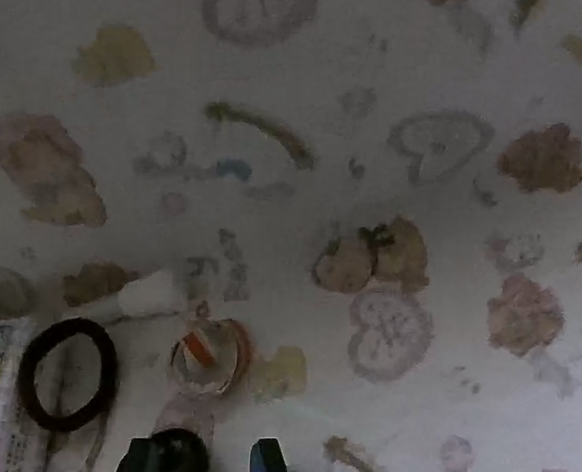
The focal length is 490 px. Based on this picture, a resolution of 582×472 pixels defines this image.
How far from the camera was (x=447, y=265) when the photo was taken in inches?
5.63

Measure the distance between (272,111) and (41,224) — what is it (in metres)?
0.08

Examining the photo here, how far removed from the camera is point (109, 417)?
148mm

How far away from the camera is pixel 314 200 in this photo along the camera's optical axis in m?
0.15

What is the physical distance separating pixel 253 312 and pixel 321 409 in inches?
1.55

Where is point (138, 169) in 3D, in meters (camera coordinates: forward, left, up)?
(0.127, 0.041, 0.019)

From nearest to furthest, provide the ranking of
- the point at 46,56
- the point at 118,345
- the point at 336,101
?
the point at 46,56 → the point at 336,101 → the point at 118,345

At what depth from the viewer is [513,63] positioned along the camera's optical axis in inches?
4.44

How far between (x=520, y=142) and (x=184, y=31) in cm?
10.4

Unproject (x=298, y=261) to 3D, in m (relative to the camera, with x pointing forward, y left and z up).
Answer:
(0.159, -0.002, -0.008)

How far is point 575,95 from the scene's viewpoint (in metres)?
0.12

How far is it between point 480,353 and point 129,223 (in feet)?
0.36

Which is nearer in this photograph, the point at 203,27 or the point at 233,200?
the point at 203,27

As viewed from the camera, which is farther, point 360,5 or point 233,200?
point 233,200

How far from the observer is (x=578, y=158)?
146mm

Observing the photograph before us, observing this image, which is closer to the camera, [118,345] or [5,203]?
[5,203]

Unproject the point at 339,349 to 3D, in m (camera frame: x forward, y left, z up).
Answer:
(0.139, -0.015, -0.033)

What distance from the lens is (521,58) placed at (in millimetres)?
112

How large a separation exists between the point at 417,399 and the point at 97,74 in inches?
4.54

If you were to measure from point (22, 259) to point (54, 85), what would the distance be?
7.8 centimetres

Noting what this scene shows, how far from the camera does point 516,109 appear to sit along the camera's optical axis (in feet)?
0.41

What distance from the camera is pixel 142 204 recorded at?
0.14 m

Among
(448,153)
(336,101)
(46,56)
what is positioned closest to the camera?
(46,56)
